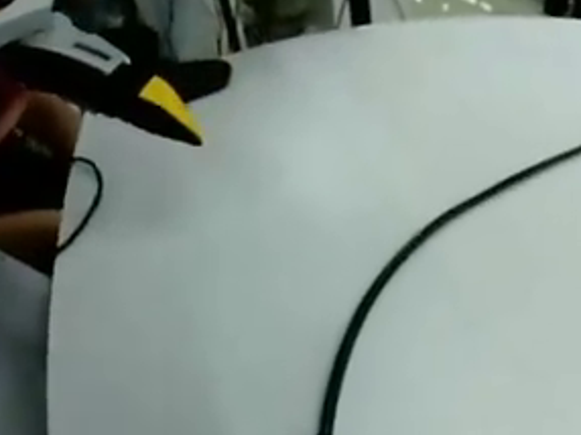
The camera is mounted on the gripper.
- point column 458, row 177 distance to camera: 10.8 inches
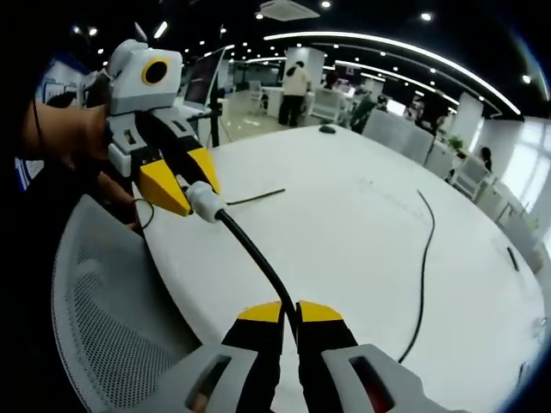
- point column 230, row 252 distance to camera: 11.9 inches
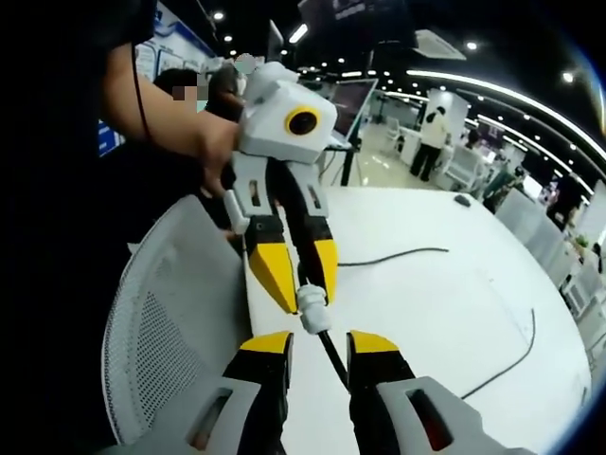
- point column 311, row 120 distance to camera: 5.5 inches
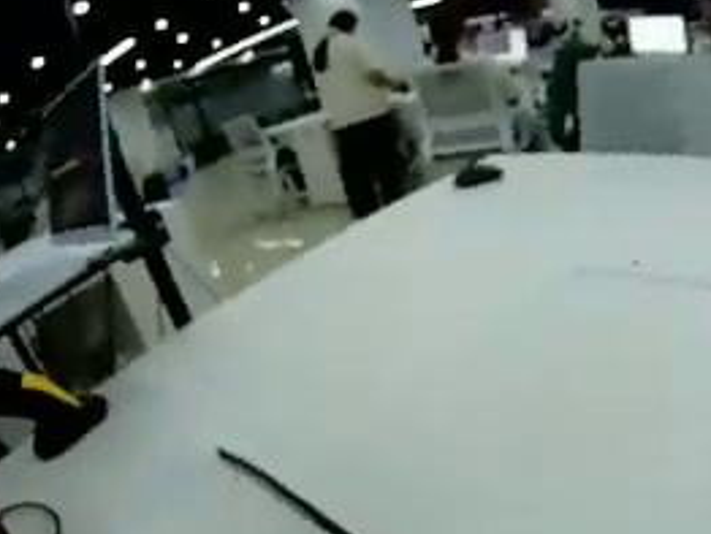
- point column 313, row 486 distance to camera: 14.7 inches
